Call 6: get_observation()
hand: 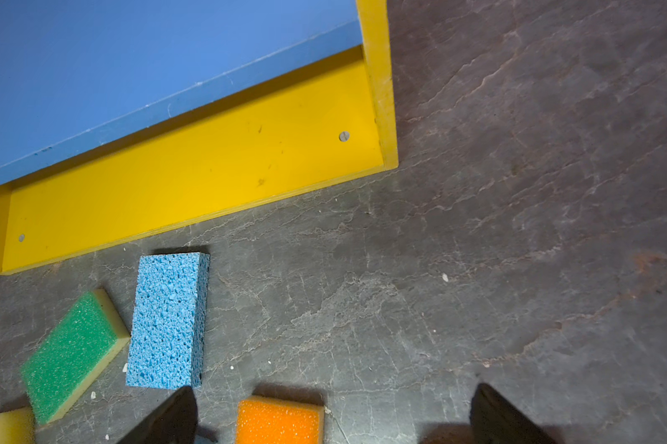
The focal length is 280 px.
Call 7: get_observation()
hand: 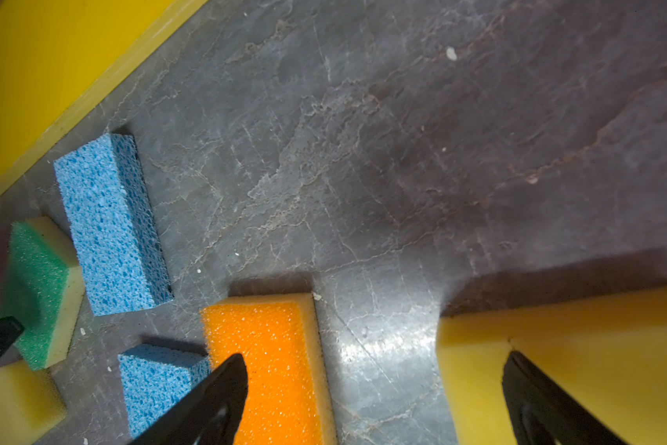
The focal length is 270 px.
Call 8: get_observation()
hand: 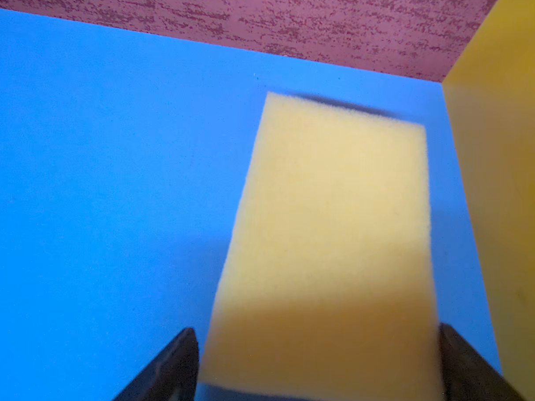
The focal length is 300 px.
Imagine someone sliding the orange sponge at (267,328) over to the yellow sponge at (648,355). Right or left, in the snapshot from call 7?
right
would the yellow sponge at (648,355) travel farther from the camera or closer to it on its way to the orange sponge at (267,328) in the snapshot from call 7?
farther
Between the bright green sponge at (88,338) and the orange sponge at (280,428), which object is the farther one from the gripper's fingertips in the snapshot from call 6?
bright green sponge
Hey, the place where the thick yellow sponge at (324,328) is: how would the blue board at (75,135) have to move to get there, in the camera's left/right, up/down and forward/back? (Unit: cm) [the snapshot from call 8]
right by 11.1, down by 5.8 and back by 4.9
